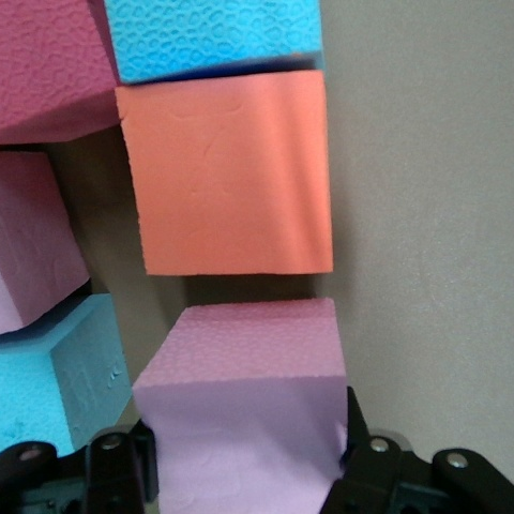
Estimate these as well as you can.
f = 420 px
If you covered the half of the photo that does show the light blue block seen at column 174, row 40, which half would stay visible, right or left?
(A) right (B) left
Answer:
A
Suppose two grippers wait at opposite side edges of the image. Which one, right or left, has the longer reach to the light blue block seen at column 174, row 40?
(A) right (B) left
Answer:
A
